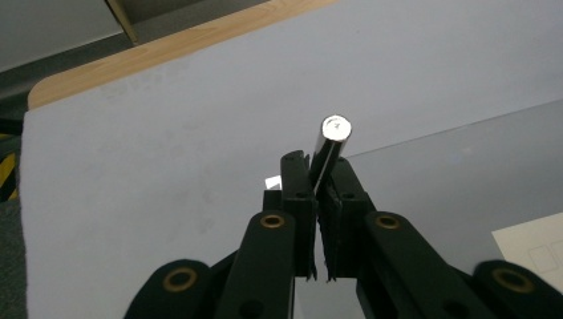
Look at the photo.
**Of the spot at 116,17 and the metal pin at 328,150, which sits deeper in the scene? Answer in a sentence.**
Of the spot at 116,17 and the metal pin at 328,150, the one sitting further away is the spot at 116,17.

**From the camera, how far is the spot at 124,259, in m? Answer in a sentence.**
The estimated depth of the spot at 124,259 from the camera is 0.197 m.

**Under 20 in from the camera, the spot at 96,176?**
Yes

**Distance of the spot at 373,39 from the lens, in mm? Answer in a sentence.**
Measured from the camera, the spot at 373,39 is 300 mm away.

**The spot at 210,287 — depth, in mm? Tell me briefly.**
The depth of the spot at 210,287 is 57 mm.

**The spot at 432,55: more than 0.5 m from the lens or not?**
No

